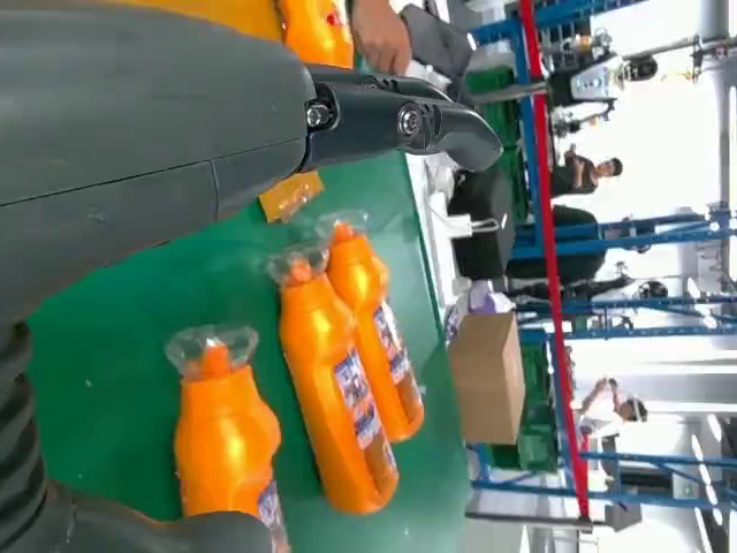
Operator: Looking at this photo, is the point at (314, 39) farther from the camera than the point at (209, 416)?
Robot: Yes.
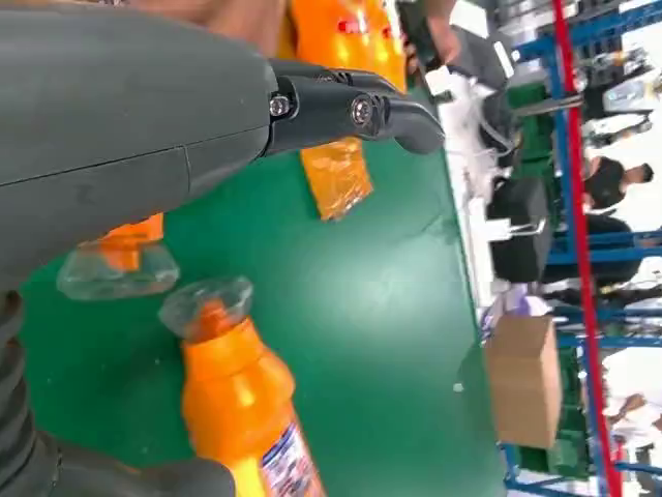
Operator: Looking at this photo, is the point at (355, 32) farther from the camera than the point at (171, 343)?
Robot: Yes.
